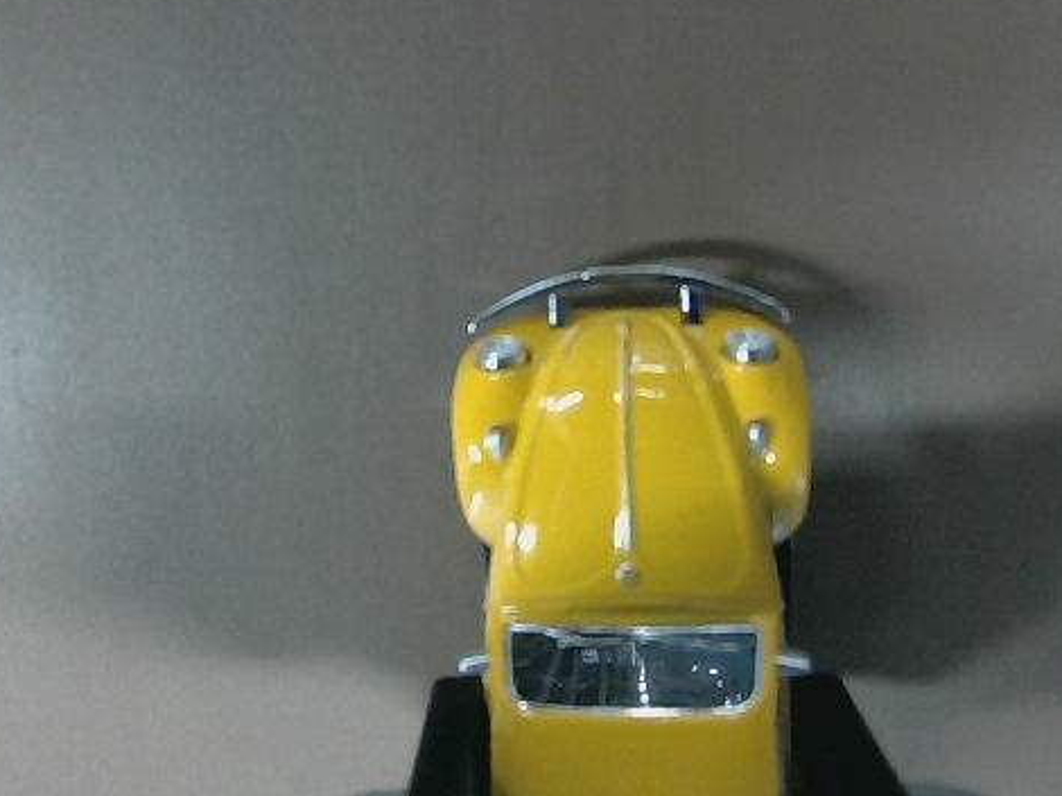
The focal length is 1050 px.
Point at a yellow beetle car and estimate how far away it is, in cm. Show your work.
Location: (629, 410)
Edge pixels: (489, 585), (778, 585)
Span in pixels = 778 - 489 = 289 px
Real span ~ 3.5 cm
Depth = focal length * real span / span in pixels = 1050 * 3.5 / 289 = 12.7 cm
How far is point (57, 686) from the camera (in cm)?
17.8
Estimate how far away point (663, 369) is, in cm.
13.1
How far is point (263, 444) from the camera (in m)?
0.17
